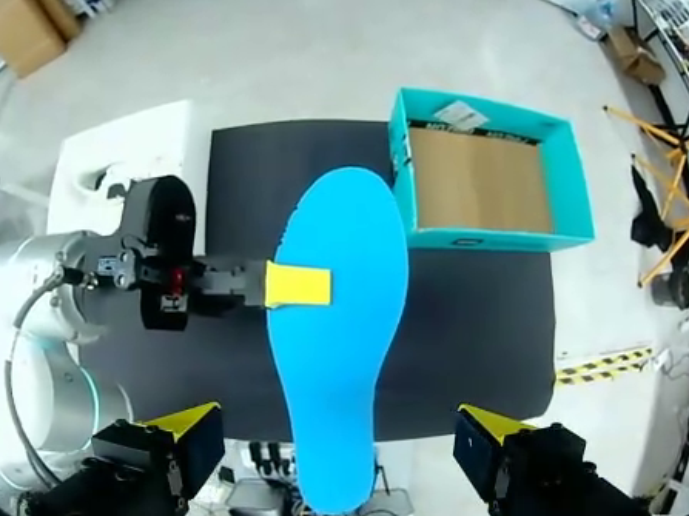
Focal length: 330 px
> Determine whether the insole is narrower than 20 centimetres. (yes/no)
Yes.
> Tell me how far into the scene the insole sits, measured from the camera. Measure in centimeters.
21 centimetres.
> If I'm looking through this camera, how far away is the shoebox, in centimeters?
66 centimetres.
